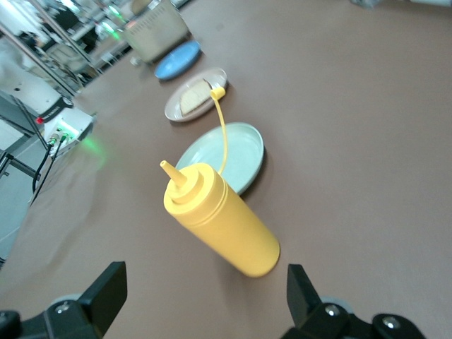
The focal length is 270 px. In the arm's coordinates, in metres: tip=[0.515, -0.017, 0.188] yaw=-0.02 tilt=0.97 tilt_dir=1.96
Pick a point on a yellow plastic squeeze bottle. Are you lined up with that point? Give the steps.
Yellow plastic squeeze bottle: at (200, 199)
Going straight down, the gripper lands at: (309, 330)
Gap right in the picture ≈ -0.029 m
Gap up in the picture ≈ 0.080 m
Picture right, in the arm's axes = (cos(yaw), sin(yaw)) = (cos(-0.02), sin(-0.02)) = (1.000, -0.020)
Picture up, in the arm's axes = (-sin(yaw), cos(yaw)) = (0.020, 1.000)
Move = gap right × picture right + gap up × picture up = -0.029 × (1.000, -0.020) + 0.080 × (0.020, 1.000) = (-0.027, 0.081) m
New position = tip + move = (0.515, -0.017) + (-0.027, 0.081) = (0.488, 0.064) m
Length of the move = √((-0.027)² + 0.081²) = 0.085 m
Lined up (within 0.02 m)? 0.085 ≥ 0.02, so no
